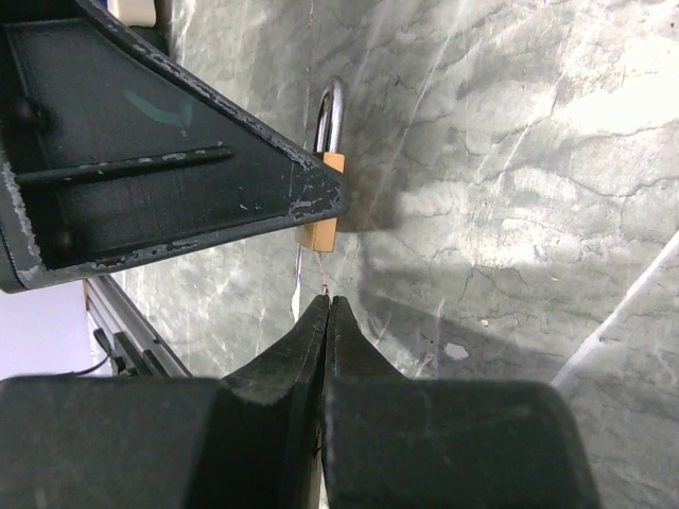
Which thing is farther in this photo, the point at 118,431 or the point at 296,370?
the point at 296,370

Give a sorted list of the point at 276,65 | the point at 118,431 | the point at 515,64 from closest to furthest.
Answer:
the point at 118,431 < the point at 515,64 < the point at 276,65

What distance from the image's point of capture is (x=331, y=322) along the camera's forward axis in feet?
0.373

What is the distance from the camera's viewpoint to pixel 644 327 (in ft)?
0.298

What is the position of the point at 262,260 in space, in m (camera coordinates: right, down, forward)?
(-0.044, 0.004, 0.215)

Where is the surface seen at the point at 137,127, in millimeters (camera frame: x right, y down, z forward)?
(-54, -32, 106)

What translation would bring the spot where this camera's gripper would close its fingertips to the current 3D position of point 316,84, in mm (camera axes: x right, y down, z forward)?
(-7, -84, 13)

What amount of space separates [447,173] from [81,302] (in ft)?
2.259

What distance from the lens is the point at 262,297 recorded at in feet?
0.724

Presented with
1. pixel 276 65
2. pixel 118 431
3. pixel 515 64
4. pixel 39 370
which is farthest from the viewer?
pixel 39 370

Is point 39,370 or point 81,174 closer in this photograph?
point 81,174

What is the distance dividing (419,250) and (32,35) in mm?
116

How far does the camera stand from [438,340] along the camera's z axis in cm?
13.5

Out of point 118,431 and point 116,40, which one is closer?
point 118,431

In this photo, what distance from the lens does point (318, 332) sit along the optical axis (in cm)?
10.6

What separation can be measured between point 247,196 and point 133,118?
3.5 cm

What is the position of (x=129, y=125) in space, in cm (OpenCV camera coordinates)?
(-5.5, -3.2, 10.5)

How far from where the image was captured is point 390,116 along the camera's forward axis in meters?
0.137

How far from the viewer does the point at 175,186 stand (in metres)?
0.111

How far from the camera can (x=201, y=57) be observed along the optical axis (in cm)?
23.4

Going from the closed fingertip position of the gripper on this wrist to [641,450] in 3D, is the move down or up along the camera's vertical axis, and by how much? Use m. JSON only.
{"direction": "down", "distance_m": 0.027}

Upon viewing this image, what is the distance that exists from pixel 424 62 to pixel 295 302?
11.9cm

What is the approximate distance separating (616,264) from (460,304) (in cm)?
4.5

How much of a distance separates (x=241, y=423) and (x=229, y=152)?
3.45 inches

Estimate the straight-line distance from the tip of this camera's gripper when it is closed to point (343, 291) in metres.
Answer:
0.020

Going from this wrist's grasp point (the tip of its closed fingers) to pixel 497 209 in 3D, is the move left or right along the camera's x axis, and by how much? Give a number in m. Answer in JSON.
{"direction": "right", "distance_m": 0.046}

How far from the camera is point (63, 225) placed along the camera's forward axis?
10.0cm
